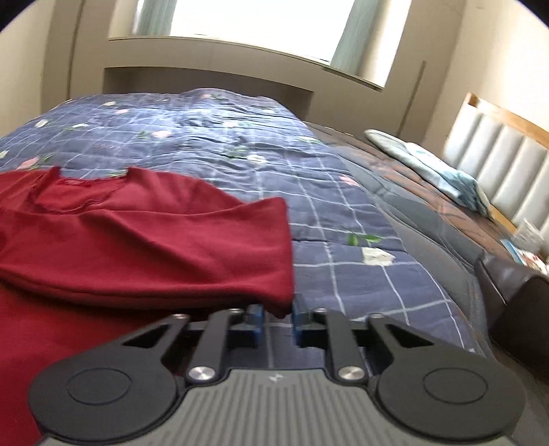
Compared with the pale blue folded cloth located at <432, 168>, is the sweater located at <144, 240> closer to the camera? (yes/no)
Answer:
yes
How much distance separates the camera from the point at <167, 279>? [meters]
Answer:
Approximately 0.166 meters.
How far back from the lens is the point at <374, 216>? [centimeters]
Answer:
Approximately 35.9 centimeters.
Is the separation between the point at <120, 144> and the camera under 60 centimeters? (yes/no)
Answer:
yes
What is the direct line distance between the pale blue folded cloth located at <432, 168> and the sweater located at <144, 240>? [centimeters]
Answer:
They're about 103.9 centimeters apart.
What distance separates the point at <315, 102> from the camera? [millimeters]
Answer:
Roughly 1445 millimeters from the viewpoint.
